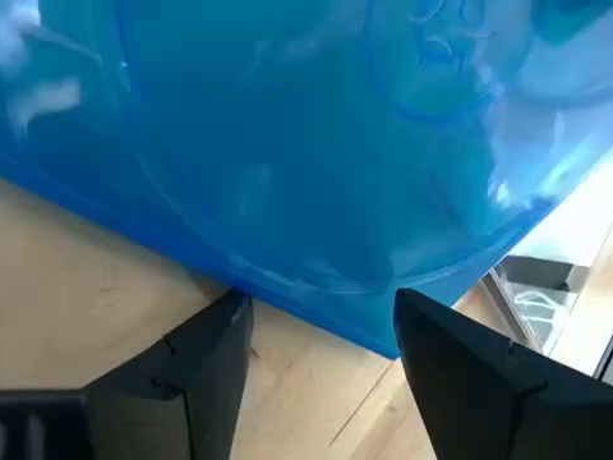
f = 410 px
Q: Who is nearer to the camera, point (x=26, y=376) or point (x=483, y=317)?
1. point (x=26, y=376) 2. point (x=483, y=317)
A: 1. point (x=26, y=376)
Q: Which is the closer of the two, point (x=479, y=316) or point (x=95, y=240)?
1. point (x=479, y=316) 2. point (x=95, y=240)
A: 2. point (x=95, y=240)
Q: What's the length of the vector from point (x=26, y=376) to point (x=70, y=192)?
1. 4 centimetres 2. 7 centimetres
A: 1. 4 centimetres
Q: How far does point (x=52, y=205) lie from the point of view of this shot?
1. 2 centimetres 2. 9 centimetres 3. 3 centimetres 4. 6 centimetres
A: 2. 9 centimetres
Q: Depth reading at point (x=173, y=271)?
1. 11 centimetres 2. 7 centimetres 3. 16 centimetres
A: 1. 11 centimetres
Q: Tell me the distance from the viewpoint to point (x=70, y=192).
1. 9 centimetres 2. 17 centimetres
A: 1. 9 centimetres
